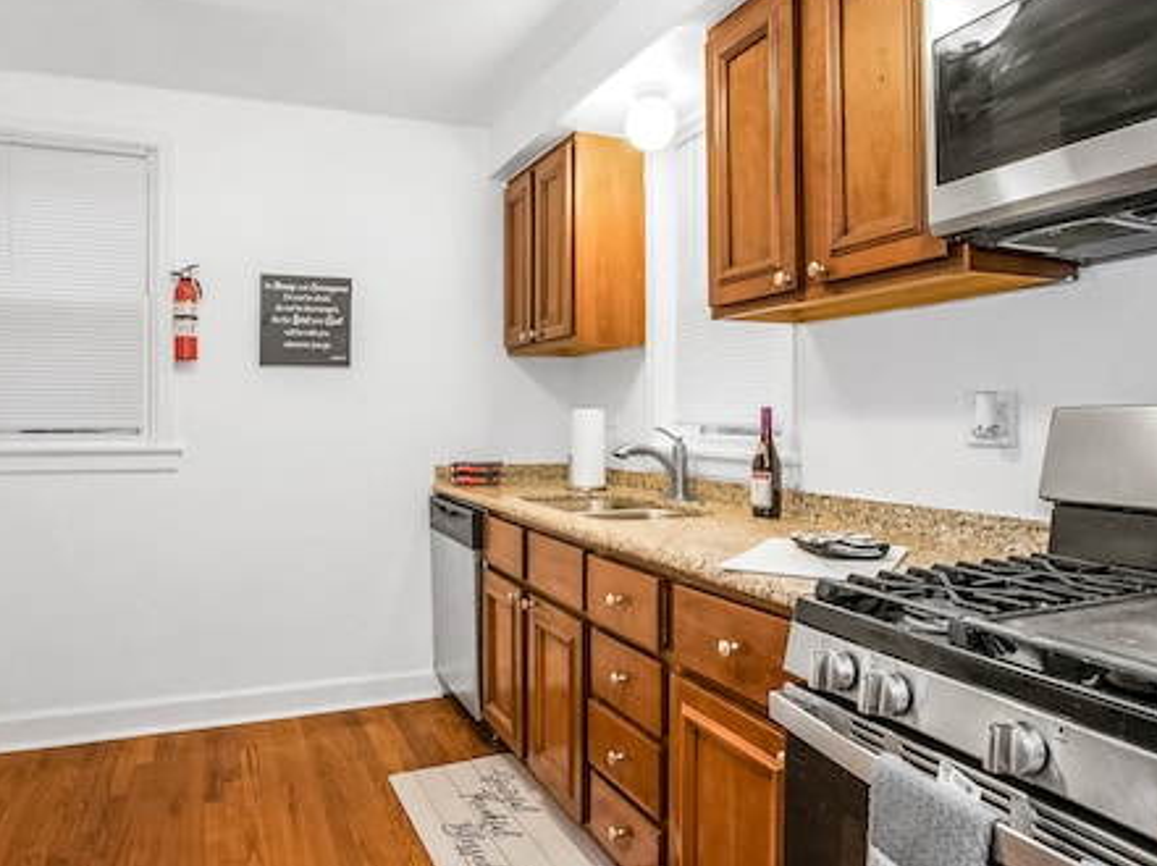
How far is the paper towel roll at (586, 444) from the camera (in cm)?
322.9
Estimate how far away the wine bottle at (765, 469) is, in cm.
232.4
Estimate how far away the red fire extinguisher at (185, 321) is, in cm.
319.5
